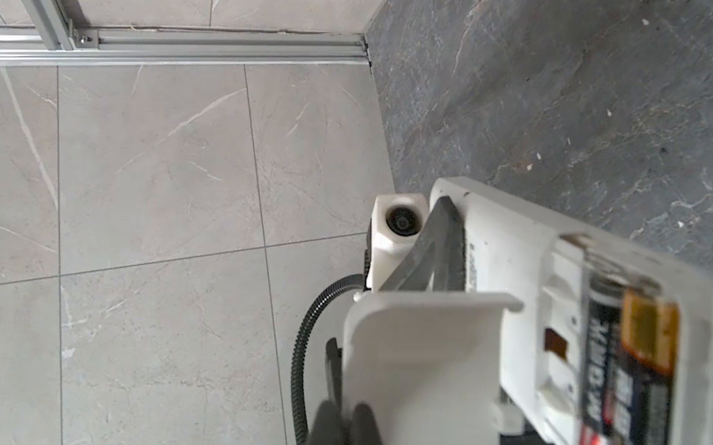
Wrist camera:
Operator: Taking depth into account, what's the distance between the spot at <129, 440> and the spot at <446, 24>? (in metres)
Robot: Somewhere around 0.57 metres.
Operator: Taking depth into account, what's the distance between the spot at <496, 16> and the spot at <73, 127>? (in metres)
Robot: Somewhere around 0.54 metres.
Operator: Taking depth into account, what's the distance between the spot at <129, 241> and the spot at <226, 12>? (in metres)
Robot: Somewhere around 0.32 metres.
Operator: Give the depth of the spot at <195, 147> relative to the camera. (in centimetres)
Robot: The camera is 65 centimetres from the spot at <195, 147>.
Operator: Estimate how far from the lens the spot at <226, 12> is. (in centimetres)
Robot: Approximately 62 centimetres.
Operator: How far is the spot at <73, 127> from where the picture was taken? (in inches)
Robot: Looks like 24 inches.
